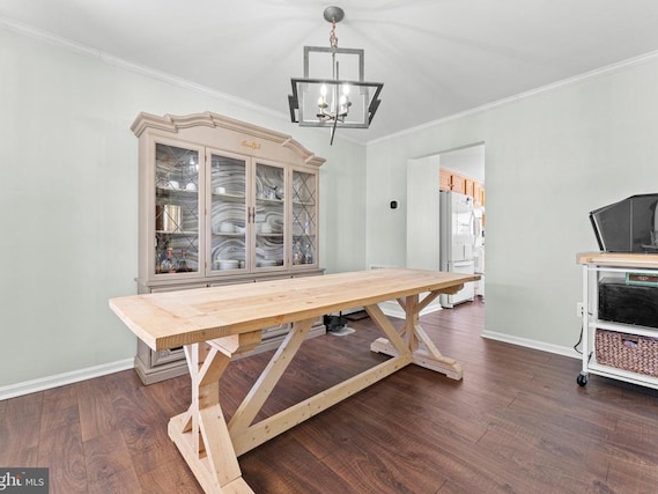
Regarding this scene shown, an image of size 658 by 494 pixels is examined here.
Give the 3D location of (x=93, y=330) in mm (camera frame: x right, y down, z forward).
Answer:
(-1747, 619, 2331)

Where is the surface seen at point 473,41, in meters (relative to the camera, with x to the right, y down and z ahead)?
(1.02, -1.45, 2.11)

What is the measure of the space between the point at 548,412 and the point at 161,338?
209 centimetres

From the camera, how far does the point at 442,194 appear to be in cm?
458

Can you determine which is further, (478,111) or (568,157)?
(478,111)

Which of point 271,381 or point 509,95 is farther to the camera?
point 509,95

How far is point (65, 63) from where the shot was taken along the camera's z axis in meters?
2.22

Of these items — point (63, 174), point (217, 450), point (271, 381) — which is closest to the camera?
point (217, 450)

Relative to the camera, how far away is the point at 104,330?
2.38m

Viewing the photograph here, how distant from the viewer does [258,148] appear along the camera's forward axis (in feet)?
9.31

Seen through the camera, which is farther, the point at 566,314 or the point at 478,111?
the point at 478,111

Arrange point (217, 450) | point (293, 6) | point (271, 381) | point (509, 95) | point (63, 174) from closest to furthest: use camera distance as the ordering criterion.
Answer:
point (217, 450) → point (271, 381) → point (293, 6) → point (63, 174) → point (509, 95)

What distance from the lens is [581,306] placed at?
2499 millimetres

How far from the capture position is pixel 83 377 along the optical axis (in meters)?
2.27

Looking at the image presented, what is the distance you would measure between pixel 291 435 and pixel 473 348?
77.1 inches

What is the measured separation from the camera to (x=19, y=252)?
6.80 ft

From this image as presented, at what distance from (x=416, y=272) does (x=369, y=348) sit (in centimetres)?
89

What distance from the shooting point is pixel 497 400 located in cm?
188

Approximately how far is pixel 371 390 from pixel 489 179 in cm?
240

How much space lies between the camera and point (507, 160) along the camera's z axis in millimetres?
2968

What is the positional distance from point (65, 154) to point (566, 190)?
396 centimetres

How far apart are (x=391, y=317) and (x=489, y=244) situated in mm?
1629

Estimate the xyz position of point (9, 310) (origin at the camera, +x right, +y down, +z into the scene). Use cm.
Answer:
(-206, 41, 205)
